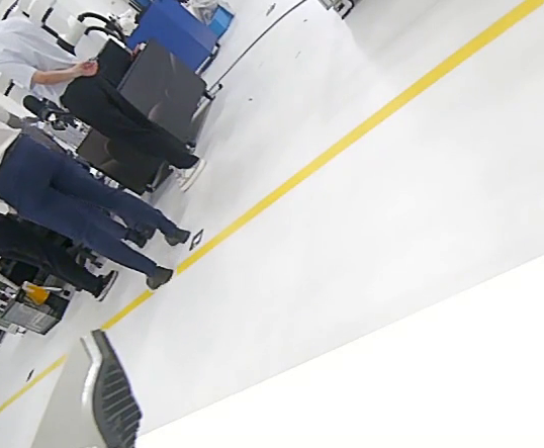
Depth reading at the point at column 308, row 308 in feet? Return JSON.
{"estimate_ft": 5.6}
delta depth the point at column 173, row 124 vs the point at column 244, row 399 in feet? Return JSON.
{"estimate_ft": 9.8}
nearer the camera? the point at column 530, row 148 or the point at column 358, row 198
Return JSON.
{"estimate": "point at column 530, row 148"}
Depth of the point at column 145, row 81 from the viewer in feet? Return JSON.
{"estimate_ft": 11.3}
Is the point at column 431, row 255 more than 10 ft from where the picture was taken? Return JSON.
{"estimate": false}
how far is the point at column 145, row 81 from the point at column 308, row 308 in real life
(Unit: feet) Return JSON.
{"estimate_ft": 7.6}
